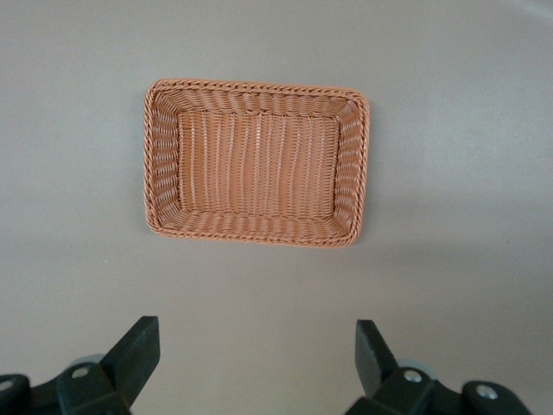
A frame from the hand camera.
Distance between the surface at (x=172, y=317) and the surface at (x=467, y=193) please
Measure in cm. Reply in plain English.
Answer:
About 58.0 centimeters apart.
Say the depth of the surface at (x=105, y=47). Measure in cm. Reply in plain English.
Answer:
It's roughly 55.8 centimeters from the lens.
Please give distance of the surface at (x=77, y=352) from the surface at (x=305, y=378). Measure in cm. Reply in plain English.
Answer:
About 44.0 centimeters, straight-line.
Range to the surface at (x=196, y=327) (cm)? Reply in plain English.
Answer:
About 62.6 centimeters from the camera.
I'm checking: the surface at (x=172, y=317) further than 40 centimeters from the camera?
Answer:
yes
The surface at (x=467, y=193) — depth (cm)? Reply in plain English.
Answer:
58.3 centimeters, roughly.
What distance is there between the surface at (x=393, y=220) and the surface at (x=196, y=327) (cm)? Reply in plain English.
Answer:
Around 41.2 centimeters, point to point.
